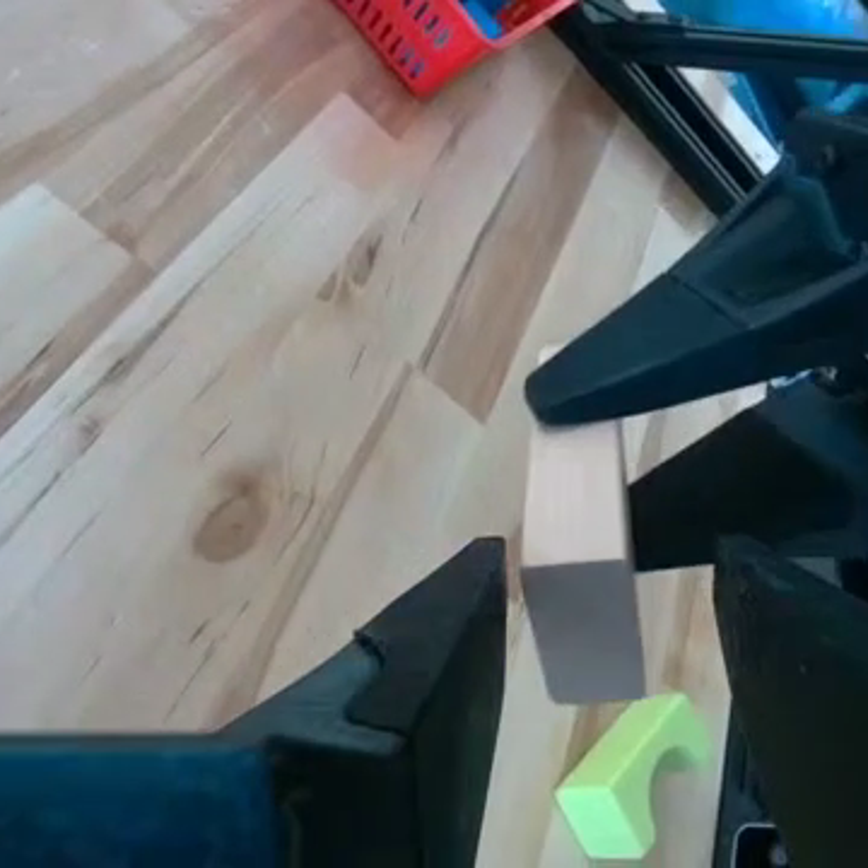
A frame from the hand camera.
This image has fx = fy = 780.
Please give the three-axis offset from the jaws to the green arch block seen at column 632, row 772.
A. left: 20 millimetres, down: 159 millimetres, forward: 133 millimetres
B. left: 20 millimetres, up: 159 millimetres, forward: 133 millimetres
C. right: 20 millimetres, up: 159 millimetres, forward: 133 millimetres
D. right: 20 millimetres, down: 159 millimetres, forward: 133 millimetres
D.

